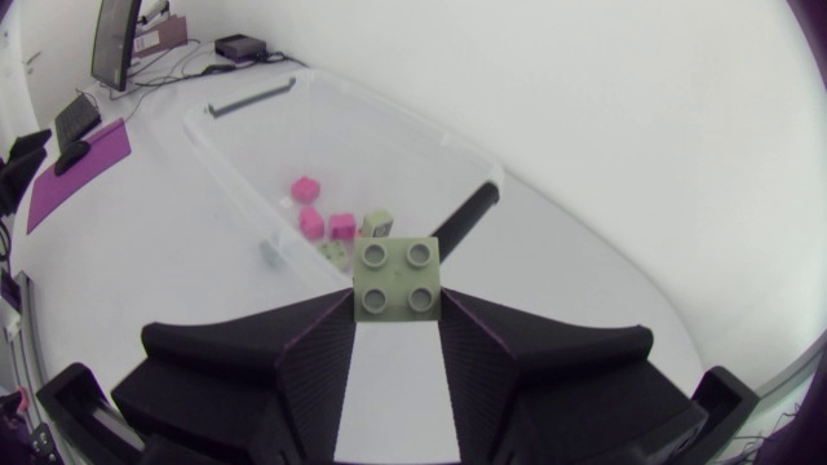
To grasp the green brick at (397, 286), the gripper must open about 2.9 centimeters.
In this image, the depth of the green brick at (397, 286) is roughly 10.0 centimeters.
